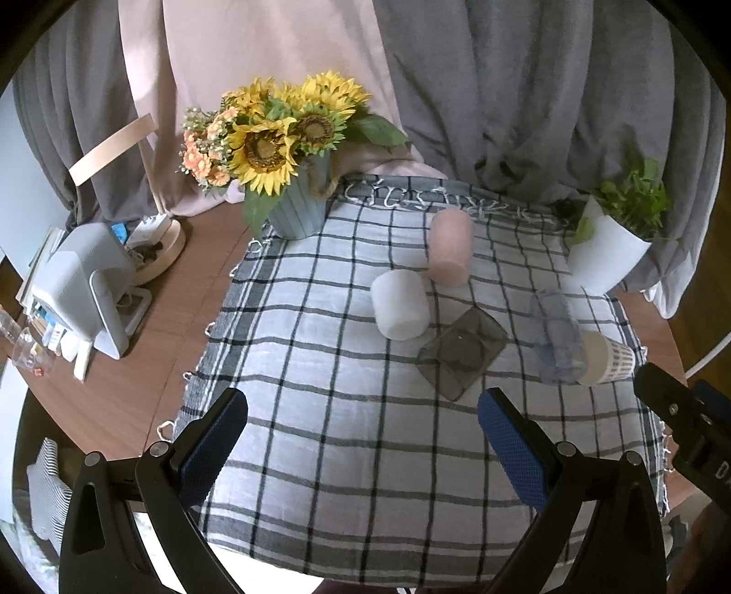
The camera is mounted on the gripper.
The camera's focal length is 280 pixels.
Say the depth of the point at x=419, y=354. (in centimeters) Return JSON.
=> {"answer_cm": 33.2}
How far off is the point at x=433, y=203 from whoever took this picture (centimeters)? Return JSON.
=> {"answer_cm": 51.5}
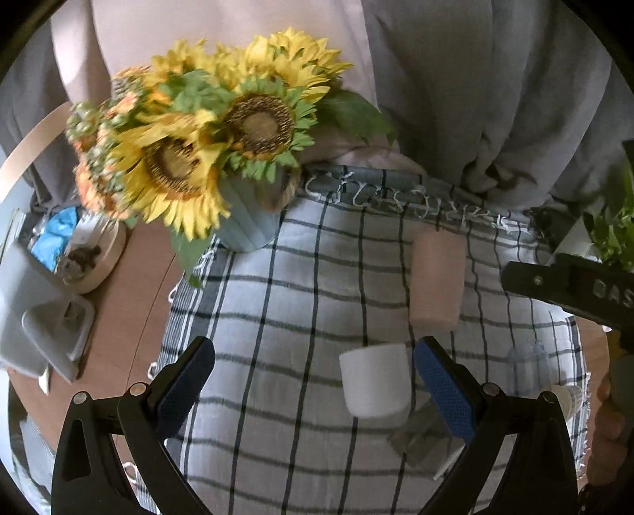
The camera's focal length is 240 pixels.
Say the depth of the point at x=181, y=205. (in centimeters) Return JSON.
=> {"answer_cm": 15.6}
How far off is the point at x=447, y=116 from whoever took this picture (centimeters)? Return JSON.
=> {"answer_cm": 23.9}
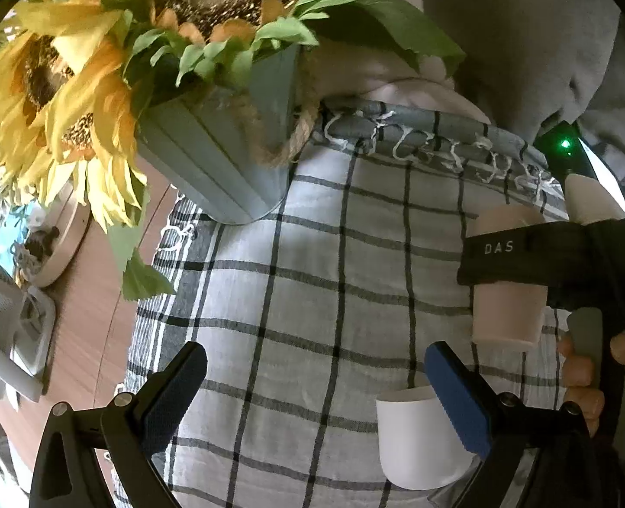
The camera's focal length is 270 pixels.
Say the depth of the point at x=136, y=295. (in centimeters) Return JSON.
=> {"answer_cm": 12.2}
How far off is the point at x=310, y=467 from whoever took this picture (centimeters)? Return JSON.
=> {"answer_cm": 15.1}
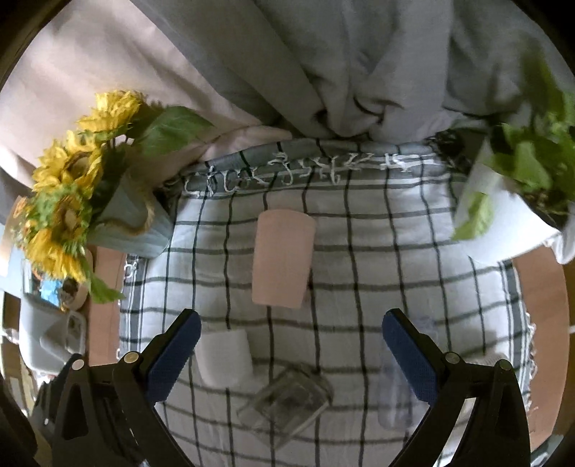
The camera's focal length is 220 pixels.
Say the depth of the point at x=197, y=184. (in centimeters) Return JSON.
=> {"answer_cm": 36.2}
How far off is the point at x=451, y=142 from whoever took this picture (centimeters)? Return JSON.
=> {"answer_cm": 24.8}
